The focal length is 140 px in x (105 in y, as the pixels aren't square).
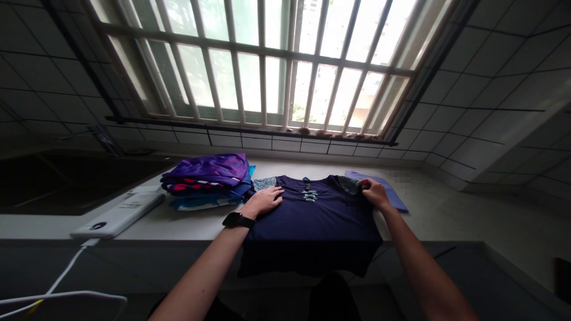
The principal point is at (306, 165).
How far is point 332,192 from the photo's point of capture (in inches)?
20.31

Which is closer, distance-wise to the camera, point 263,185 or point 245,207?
point 245,207

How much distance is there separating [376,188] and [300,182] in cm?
27.5

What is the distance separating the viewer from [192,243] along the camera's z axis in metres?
0.34

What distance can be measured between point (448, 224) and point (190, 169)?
2.713 feet

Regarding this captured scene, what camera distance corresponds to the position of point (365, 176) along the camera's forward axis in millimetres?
647

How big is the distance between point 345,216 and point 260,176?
37.0cm

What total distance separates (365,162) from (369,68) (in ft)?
1.81

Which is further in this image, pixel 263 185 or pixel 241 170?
pixel 263 185

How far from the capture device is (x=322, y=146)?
2.499 ft

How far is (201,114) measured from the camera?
26.18 inches

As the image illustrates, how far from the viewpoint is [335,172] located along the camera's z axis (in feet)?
2.27

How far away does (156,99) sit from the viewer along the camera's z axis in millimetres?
579

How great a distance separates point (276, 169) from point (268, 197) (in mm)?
251

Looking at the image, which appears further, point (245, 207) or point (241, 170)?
point (241, 170)

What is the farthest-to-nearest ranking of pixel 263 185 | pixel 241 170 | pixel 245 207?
pixel 263 185, pixel 241 170, pixel 245 207

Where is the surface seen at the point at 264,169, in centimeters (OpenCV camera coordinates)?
(-19.1, 2.5, 63.2)

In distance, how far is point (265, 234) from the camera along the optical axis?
0.34 metres

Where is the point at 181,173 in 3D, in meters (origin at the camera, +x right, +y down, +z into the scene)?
(-0.344, 0.032, 0.384)

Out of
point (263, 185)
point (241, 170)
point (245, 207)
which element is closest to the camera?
point (245, 207)

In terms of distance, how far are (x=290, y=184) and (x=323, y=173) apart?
184 mm

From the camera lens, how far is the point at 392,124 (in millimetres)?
694

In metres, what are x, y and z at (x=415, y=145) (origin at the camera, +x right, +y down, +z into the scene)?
(0.606, -0.146, 0.780)
